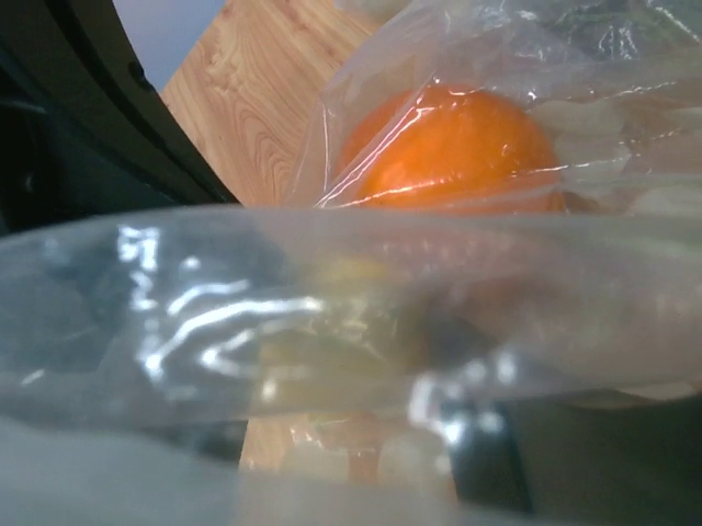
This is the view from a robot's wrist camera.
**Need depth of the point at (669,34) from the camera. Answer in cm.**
16.1

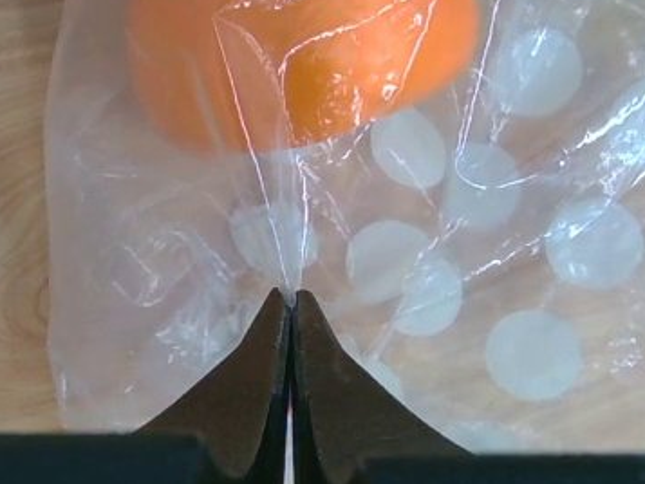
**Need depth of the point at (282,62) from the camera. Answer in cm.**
13.3

